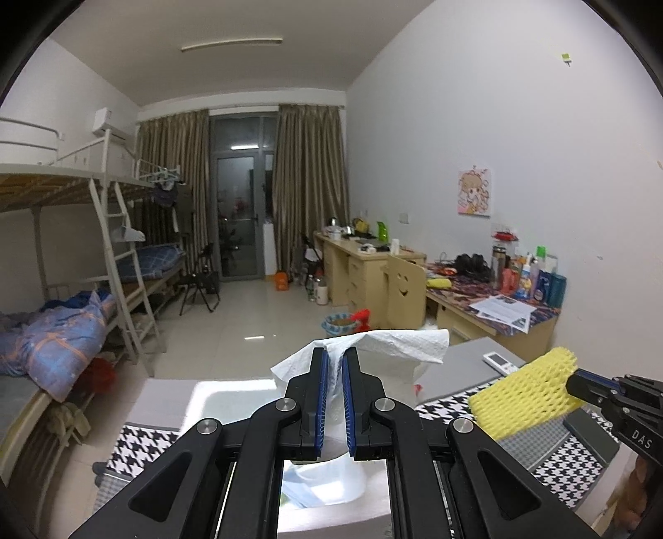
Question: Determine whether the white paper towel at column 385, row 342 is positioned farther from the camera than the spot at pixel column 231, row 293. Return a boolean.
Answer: False

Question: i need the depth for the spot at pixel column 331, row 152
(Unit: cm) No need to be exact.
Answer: 346 cm.

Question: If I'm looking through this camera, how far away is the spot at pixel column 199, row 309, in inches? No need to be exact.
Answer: 106 in.

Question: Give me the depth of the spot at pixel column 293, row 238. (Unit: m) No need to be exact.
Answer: 3.66 m.

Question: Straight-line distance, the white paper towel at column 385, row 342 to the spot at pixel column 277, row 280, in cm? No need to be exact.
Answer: 331 cm.

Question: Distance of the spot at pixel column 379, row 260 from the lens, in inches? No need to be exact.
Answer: 71 in.

